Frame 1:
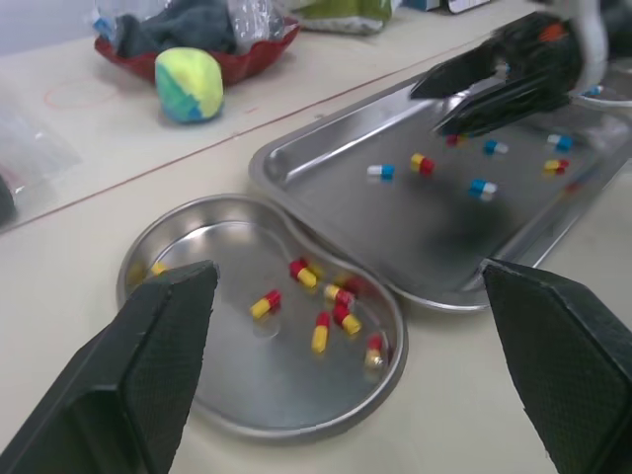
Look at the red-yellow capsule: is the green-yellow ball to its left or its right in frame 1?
left

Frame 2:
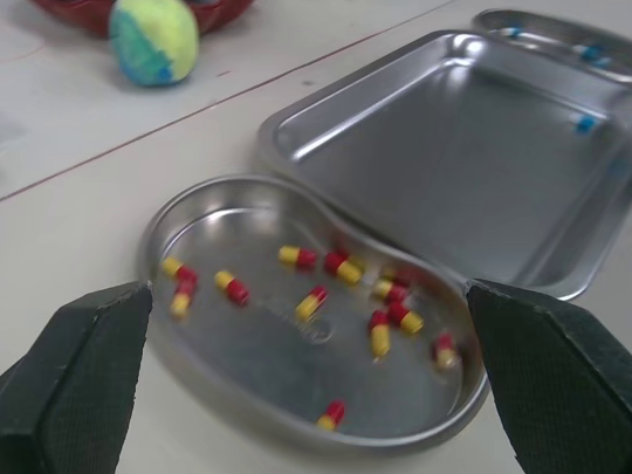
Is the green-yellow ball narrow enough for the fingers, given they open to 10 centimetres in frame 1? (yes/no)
yes

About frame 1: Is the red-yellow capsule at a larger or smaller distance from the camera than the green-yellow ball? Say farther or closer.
closer

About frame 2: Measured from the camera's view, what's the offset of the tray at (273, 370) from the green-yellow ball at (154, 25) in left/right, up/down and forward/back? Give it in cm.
right: 8.6, down: 21.9 and back: 12.2

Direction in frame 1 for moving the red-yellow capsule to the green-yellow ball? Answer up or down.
up

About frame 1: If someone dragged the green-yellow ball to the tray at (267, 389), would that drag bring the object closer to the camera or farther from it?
closer

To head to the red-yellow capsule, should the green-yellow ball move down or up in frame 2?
down

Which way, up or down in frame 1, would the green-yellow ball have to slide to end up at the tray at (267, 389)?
down

